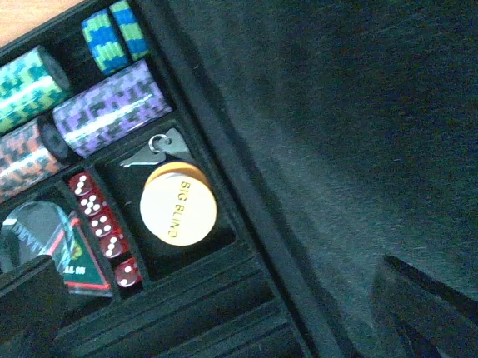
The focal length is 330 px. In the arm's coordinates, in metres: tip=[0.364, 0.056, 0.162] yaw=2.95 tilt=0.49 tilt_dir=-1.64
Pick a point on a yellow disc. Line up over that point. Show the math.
Yellow disc: at (176, 206)
Going straight down, the gripper lands at: (227, 215)
Offset right in the image ≈ -0.035 m
Offset up in the image ≈ 0.006 m
Image right, in the arm's axes = (cos(yaw), sin(yaw)) = (cos(2.95), sin(2.95)) = (-0.982, 0.190)
Image up, in the arm's axes = (-sin(yaw), cos(yaw)) = (-0.190, -0.982)
Move = offset right × image right + offset up × image up = -0.035 × (-0.982, 0.190) + 0.006 × (-0.190, -0.982) = (0.033, -0.013) m
New position = tip + move = (0.364, 0.056) + (0.033, -0.013) = (0.397, 0.043) m
Distance to move = √(0.033² + (-0.013)²) = 0.035 m
Lined up before the move (within 0.02 m)? 0.035 ≥ 0.02, so no
